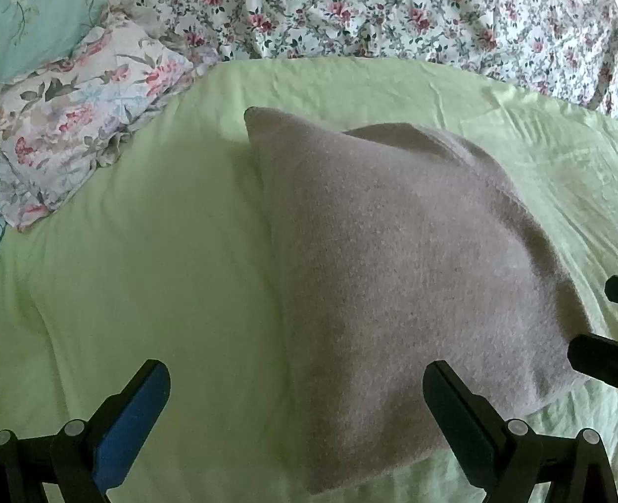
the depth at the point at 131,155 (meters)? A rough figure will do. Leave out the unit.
0.36
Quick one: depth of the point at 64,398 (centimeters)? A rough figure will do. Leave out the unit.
17
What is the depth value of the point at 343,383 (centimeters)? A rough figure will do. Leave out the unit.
14
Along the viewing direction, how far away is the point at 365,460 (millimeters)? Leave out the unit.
121
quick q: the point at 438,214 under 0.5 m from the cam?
yes
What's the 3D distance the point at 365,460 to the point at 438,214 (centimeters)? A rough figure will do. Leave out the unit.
15
